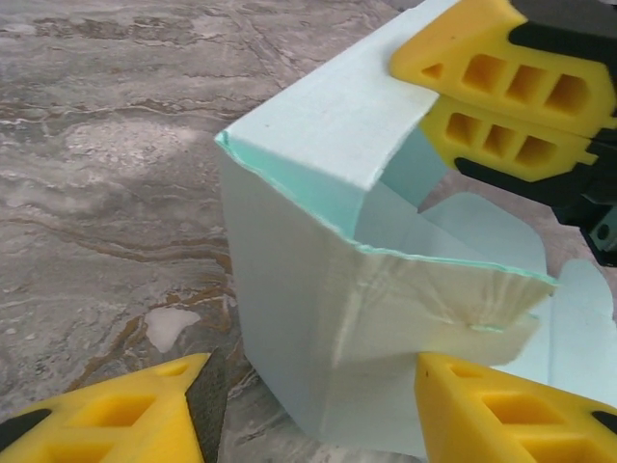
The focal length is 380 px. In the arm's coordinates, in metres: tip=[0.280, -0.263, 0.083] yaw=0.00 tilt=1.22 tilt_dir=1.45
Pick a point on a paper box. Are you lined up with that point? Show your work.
Paper box: at (354, 282)
Going straight down, the gripper lands at: (260, 445)
Error right in the image ≈ -0.003 m
Error up in the image ≈ 0.007 m
Image right, in the arm's axes = (cos(yaw), sin(yaw)) = (cos(0.00), sin(0.00)) = (1.000, 0.000)
Image up, in the arm's axes = (-sin(yaw), cos(yaw)) = (0.000, 1.000)
Move = error right × image right + error up × image up = -0.003 × (1.000, 0.000) + 0.007 × (0.000, 1.000) = (-0.003, 0.007) m
Target = tip + move = (0.280, -0.263) + (-0.003, 0.007) = (0.277, -0.256) m
Distance to move = √((-0.003)² + 0.007²) = 0.008 m
Lined up (within 0.02 m)? 0.008 < 0.02, so yes
